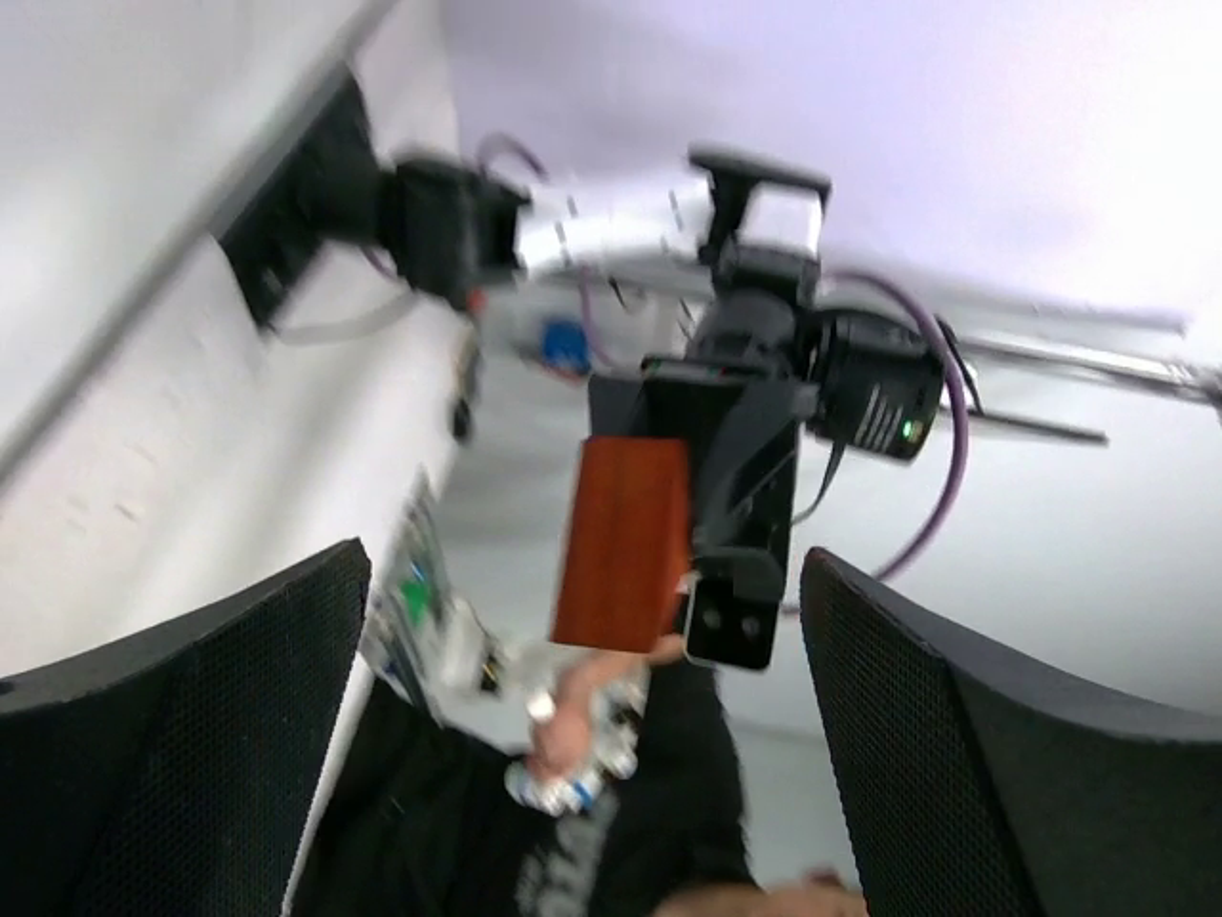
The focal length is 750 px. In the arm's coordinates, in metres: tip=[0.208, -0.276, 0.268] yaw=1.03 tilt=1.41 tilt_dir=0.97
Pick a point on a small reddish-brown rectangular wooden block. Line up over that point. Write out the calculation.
Small reddish-brown rectangular wooden block: pixel (631, 526)
Going straight down, the gripper lands: left of the image
Gap right in the image ~ 0.038 m
Gap up in the image ~ -0.050 m
Image right, in the arm's axes = (cos(yaw), sin(yaw)) = (cos(1.03), sin(1.03)) = (0.515, 0.857)
Image up, in the arm's axes = (-sin(yaw), cos(yaw)) = (-0.857, 0.515)
Move = gap right * image right + gap up * image up = 0.038 * (0.515, 0.857) + (-0.050) * (-0.857, 0.515) = (0.062, 0.007) m
New position = tip + move = (0.208, -0.276) + (0.062, 0.007) = (0.270, -0.269) m
Length of the move = sqrt(0.062**2 + 0.007**2) = 0.062 m
Lined up before the move (within 0.02 m)? 0.062 >= 0.02, so no
